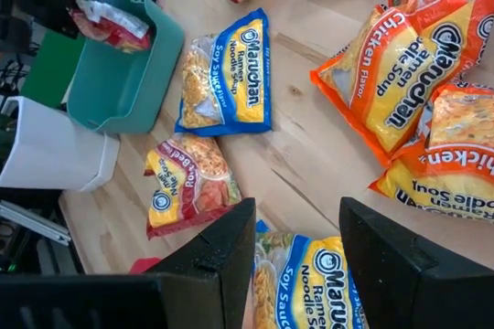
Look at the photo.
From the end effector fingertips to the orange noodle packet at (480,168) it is 12.9 cm.
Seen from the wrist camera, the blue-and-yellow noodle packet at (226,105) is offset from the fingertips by 6.7 cm left.
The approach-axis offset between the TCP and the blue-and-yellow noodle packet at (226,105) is 24.2 cm.
